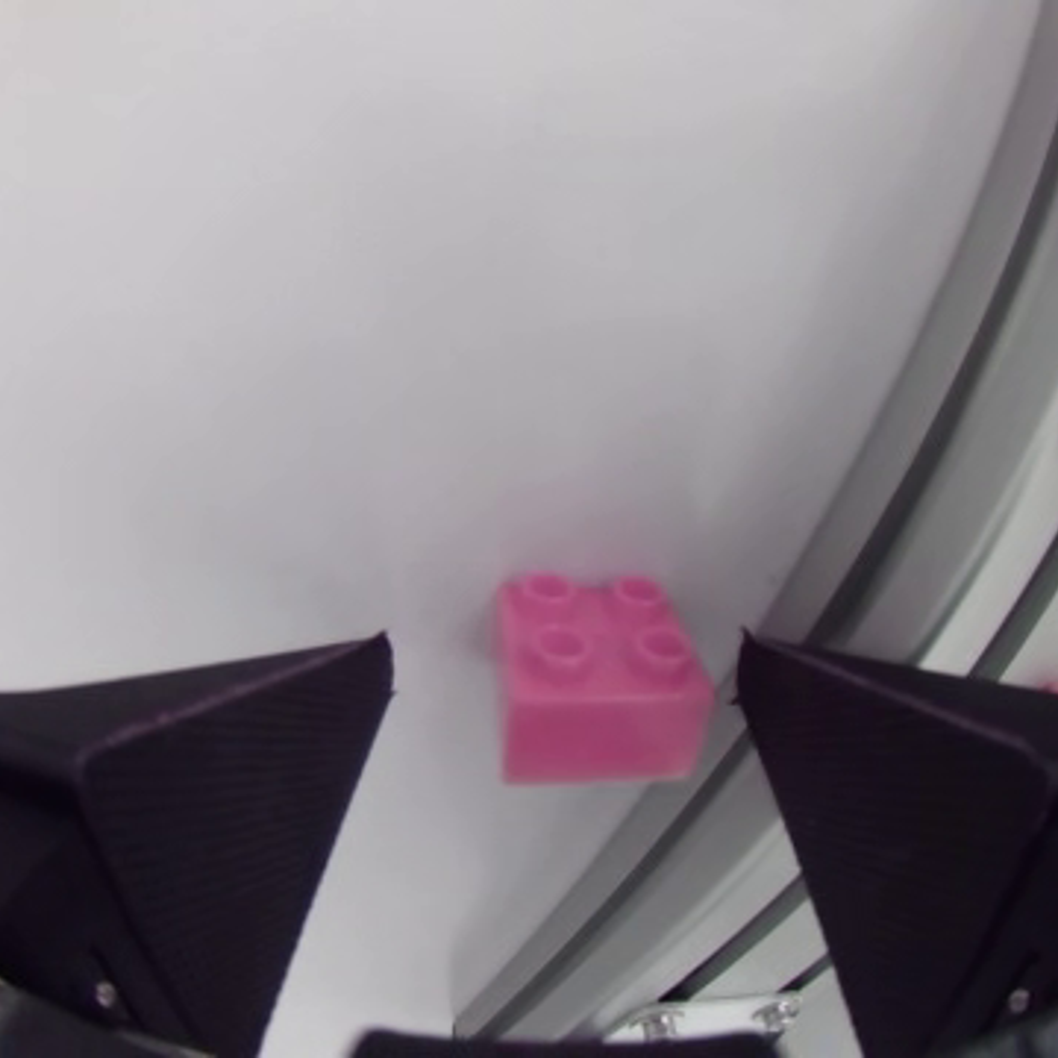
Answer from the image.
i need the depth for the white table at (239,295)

93mm

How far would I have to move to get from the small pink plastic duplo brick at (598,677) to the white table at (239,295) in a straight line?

81mm

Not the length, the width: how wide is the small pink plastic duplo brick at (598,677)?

31mm

